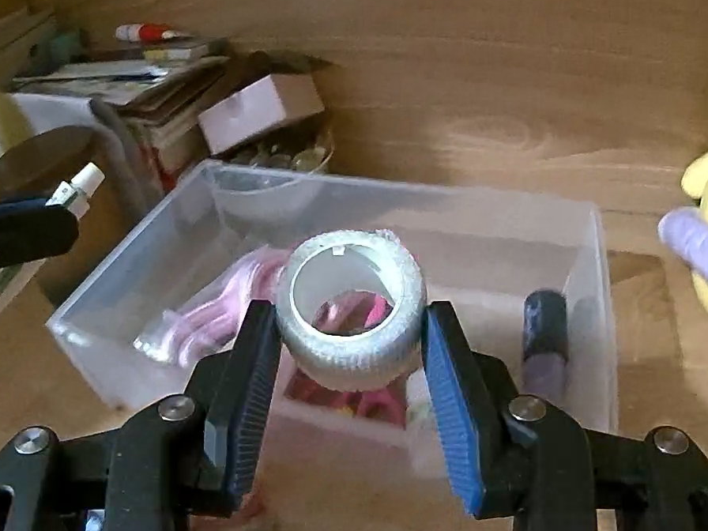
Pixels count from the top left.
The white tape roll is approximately 3.6 centimetres in width.
